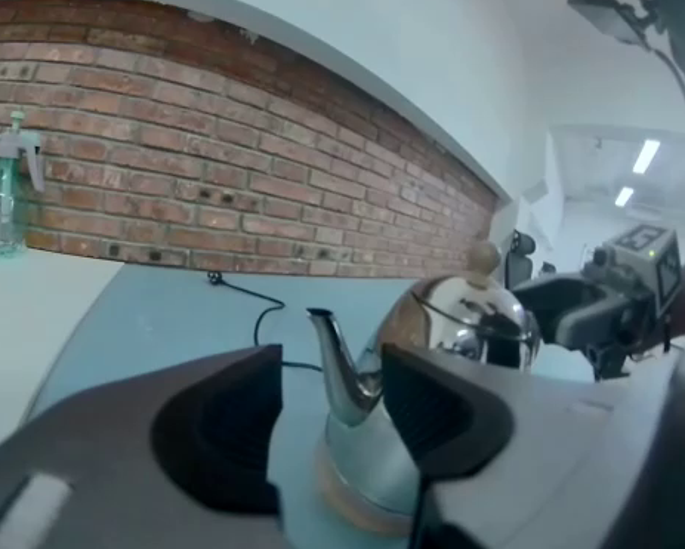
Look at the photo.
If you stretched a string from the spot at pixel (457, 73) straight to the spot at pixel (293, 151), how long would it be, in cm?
81.2 cm

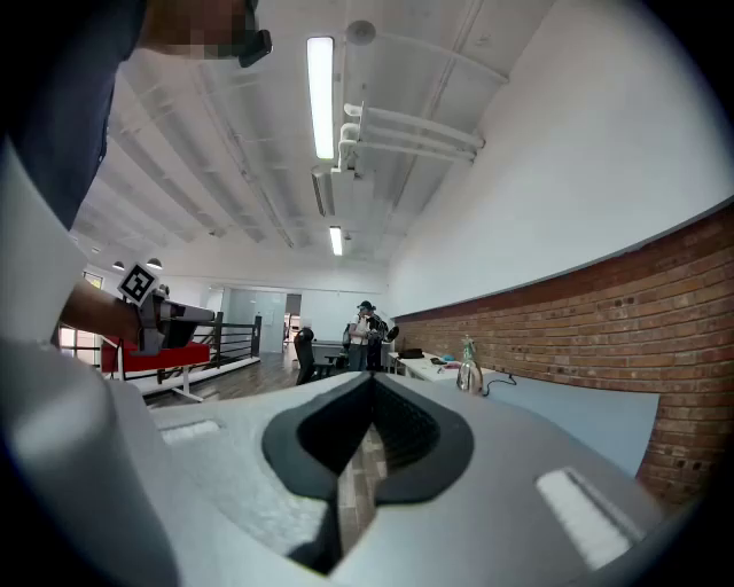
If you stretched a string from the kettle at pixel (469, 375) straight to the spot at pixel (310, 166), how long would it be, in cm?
288.7 cm

